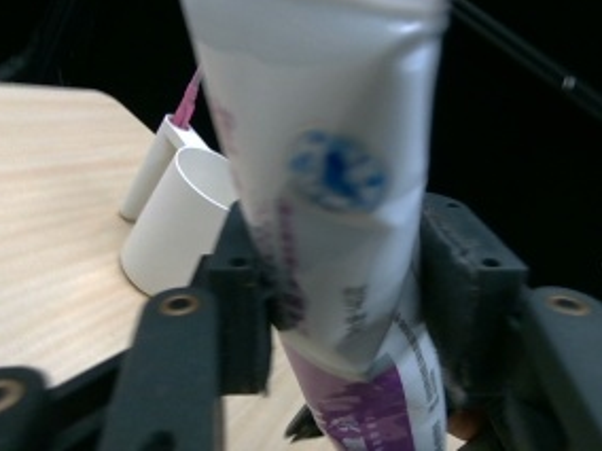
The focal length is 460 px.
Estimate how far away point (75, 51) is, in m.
1.285
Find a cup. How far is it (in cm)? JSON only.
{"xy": [181, 221], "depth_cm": 30.1}
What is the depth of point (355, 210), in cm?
7.1
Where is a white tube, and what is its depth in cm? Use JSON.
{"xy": [319, 15], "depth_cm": 5.7}
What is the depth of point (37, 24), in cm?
124.5
